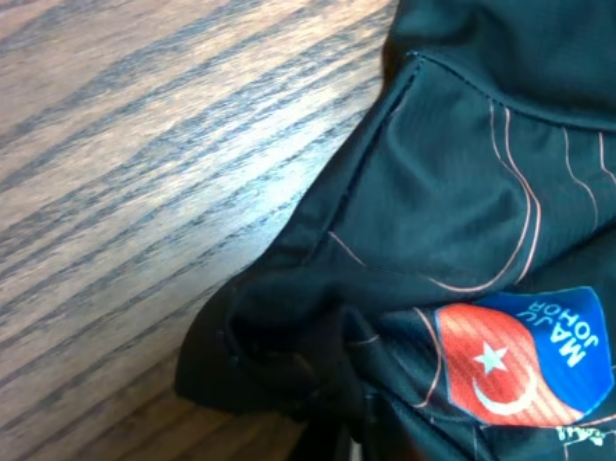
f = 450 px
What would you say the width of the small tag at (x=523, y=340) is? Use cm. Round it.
4

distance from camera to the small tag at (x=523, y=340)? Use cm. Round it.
9

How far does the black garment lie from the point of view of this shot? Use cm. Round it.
12

